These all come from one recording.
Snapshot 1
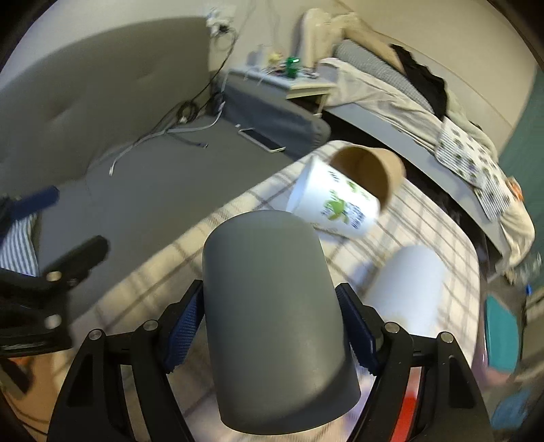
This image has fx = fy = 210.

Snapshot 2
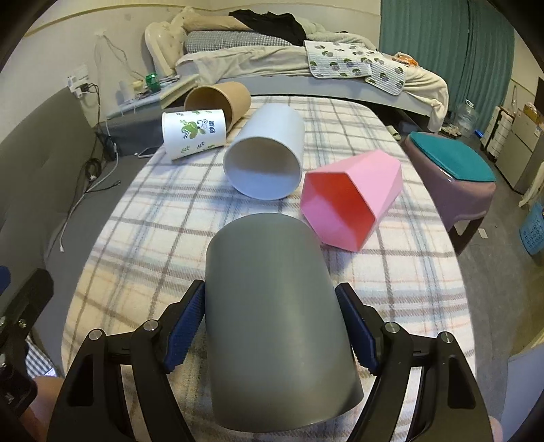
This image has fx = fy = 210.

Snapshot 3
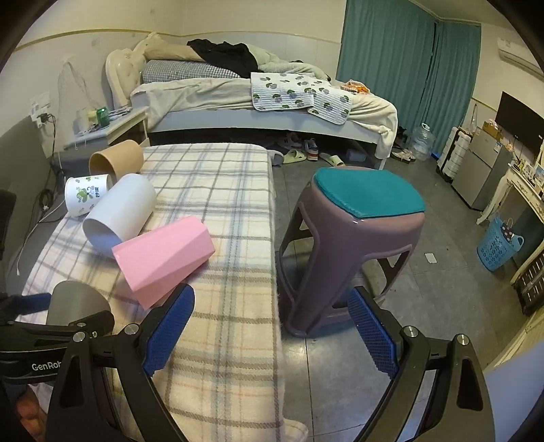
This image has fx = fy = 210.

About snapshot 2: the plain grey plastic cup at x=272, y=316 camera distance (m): 0.077
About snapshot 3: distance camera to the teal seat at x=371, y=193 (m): 0.444
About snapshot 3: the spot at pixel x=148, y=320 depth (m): 0.072
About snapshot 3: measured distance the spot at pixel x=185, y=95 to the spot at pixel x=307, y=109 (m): 0.819
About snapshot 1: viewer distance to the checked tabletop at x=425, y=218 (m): 0.290
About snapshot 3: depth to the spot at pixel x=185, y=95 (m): 1.098
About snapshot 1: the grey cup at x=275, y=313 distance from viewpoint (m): 0.079
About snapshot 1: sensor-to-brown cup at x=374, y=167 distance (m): 0.211
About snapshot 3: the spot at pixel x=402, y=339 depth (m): 0.062
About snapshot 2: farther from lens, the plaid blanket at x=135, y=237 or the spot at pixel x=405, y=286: plaid blanket at x=135, y=237
